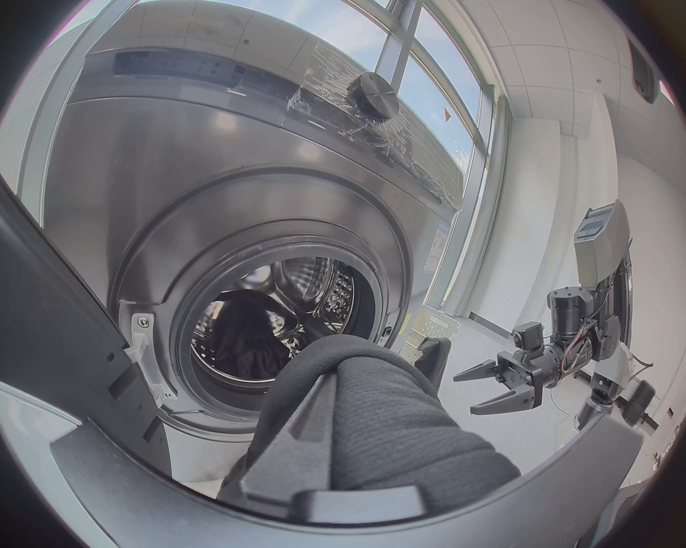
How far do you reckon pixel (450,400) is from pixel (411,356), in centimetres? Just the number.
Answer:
44.2
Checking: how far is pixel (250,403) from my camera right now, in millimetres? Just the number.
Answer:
259
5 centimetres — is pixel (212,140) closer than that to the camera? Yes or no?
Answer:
no
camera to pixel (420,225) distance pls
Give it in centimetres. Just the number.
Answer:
29.3
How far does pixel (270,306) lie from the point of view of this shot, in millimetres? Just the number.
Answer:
528
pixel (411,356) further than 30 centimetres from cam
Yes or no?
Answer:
yes
